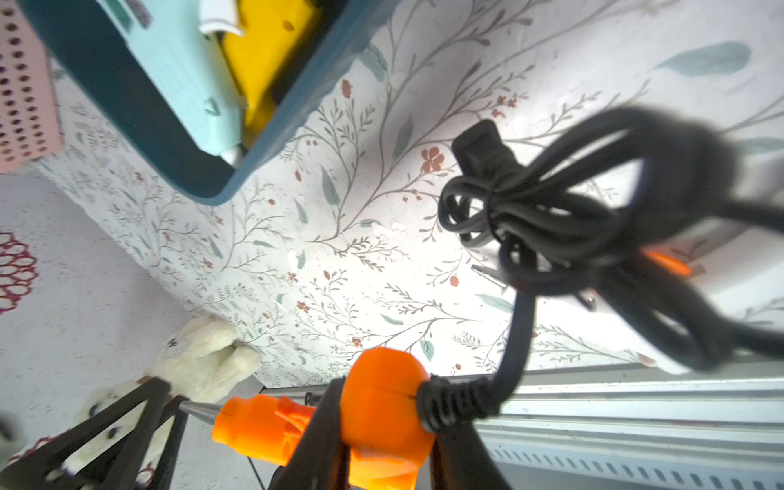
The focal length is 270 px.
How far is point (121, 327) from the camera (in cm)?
52.8
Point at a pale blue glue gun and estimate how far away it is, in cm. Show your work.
Position in the image: (178, 55)
Endpoints: (157, 88), (220, 48)
Apparent size = sqrt((220 - 157)^2 + (88 - 48)^2) = 75 px
True size: about 4.1 cm
Depth = focal length * true size / apparent size = 270 * 4.1 / 75 = 14.8 cm
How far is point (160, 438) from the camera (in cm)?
23.1
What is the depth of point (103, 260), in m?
0.536
